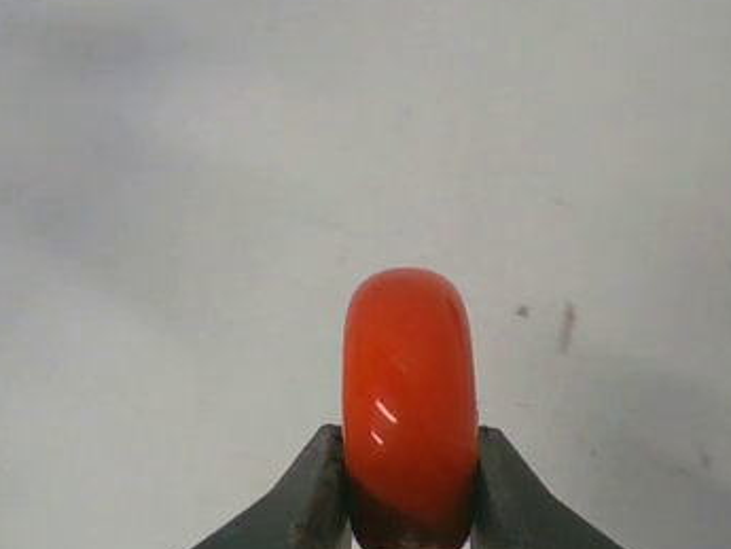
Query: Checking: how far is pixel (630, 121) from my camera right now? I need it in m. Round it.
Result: 0.25 m
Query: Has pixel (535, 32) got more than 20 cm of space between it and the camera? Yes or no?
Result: yes
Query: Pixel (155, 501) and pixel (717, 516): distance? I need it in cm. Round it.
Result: 22 cm
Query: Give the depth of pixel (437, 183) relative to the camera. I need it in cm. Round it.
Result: 29 cm
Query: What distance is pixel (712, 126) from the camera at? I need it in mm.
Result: 238 mm
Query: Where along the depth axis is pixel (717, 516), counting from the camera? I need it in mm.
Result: 206 mm
